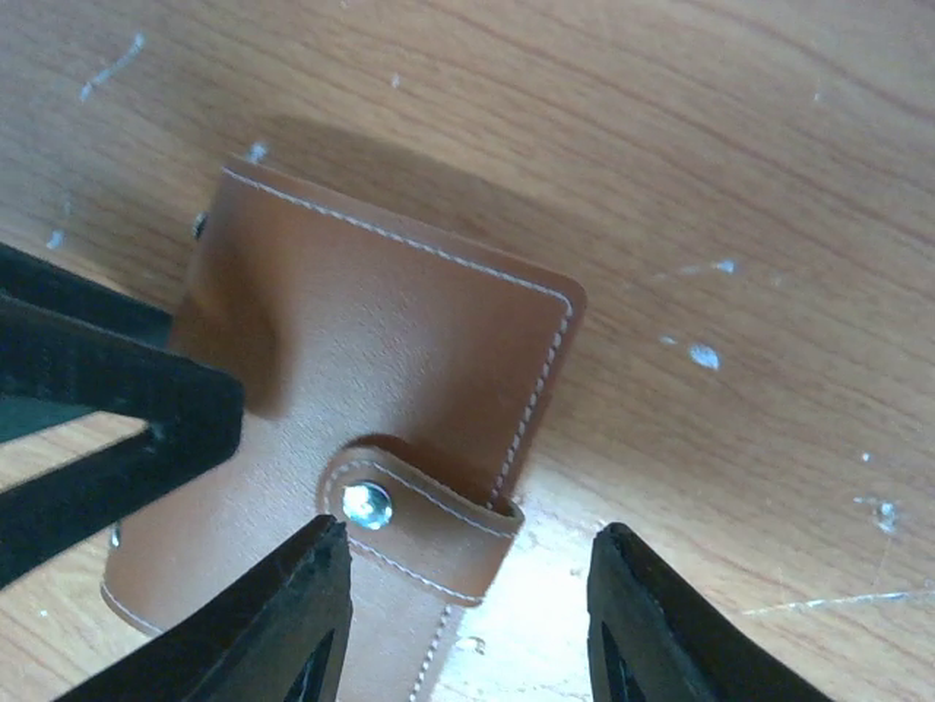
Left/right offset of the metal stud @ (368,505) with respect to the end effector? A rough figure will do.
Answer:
left: 2 centimetres
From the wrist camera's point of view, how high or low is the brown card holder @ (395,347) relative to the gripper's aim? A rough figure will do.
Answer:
up: 2 centimetres
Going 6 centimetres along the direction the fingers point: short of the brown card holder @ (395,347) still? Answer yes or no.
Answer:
no
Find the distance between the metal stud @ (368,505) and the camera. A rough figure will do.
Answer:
about 11 centimetres
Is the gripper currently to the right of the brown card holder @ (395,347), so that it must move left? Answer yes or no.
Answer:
yes
